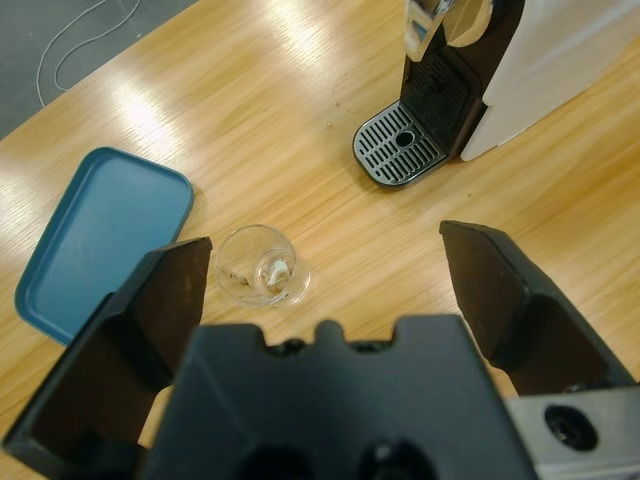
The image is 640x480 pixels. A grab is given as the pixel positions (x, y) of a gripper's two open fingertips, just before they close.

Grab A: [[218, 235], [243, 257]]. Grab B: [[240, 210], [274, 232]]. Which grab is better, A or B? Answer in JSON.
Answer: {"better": "A", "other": "finger_hits_object"}

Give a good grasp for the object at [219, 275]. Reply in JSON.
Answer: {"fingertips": [[222, 239], [240, 253]]}

